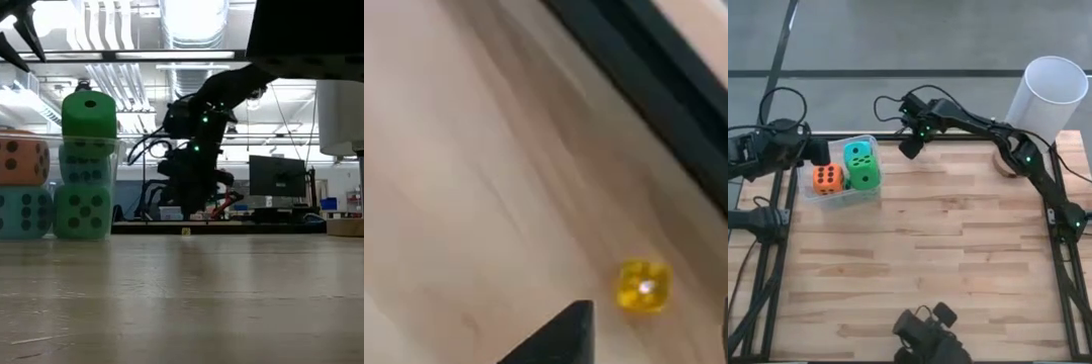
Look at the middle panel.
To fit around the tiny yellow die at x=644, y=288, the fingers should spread 0.6 inches.
